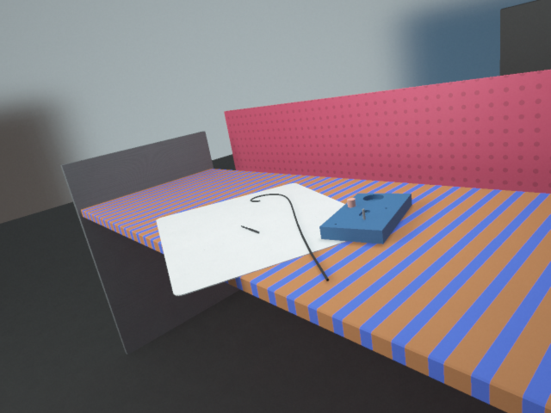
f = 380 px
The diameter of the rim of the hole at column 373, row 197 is 1.8 in.
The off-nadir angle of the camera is 73°.
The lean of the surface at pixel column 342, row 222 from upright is 90°.
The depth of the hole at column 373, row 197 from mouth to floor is 0.4 in.
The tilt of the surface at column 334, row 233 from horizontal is 90°.
